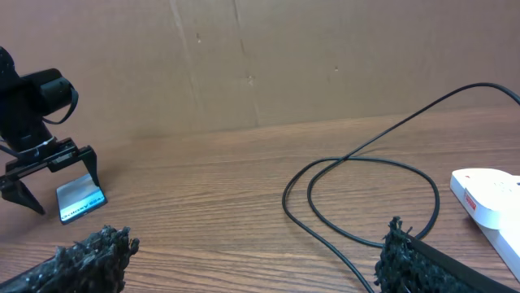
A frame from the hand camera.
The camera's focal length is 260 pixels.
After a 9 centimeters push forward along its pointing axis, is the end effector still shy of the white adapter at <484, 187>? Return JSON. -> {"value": true}
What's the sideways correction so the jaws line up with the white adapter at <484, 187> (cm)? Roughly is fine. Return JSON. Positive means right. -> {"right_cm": 23}
